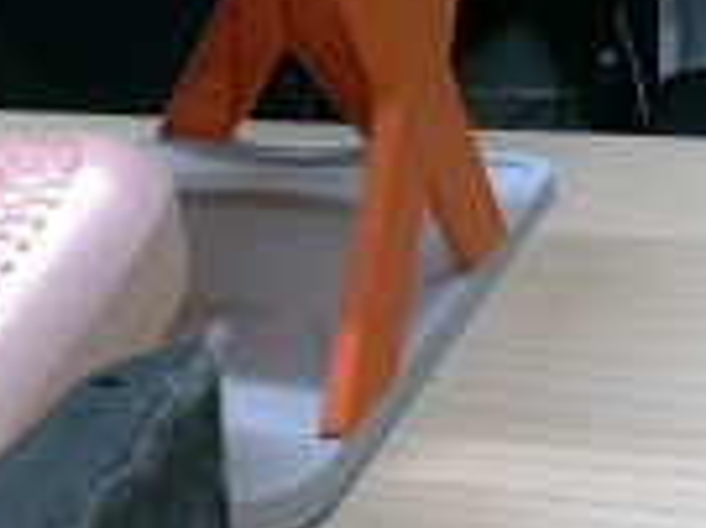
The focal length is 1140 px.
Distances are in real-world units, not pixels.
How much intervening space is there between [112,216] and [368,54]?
0.112 meters

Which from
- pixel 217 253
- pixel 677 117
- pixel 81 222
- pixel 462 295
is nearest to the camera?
pixel 81 222

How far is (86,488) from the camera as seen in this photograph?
0.074m

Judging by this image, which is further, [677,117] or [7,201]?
[677,117]

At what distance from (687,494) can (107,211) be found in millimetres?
157

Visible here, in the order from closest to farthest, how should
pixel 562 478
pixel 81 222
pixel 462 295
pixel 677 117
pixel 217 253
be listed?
1. pixel 81 222
2. pixel 562 478
3. pixel 462 295
4. pixel 217 253
5. pixel 677 117

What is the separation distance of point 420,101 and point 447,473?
3.94 inches

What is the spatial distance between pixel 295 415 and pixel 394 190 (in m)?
0.065

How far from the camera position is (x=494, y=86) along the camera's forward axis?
2.554 metres

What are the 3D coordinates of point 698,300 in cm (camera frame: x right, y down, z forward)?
(11.6, 1.2, 37.0)

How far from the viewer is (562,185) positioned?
483 millimetres

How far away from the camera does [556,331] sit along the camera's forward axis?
1.181 feet

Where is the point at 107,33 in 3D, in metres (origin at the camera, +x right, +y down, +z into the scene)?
(-0.391, -0.373, 1.964)

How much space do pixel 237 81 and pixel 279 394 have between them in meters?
0.235

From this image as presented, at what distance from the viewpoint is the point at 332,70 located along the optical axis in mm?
500

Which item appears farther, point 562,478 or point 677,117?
point 677,117

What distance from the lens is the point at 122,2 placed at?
1.929 meters

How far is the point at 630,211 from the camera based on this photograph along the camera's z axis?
0.447 meters

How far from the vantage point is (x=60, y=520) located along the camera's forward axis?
7.0 cm

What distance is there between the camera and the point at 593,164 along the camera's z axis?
0.503 metres

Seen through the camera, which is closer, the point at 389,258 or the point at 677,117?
the point at 389,258

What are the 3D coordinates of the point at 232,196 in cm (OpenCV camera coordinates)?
(-4.6, -2.7, 47.5)

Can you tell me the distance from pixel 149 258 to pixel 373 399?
4.28 inches
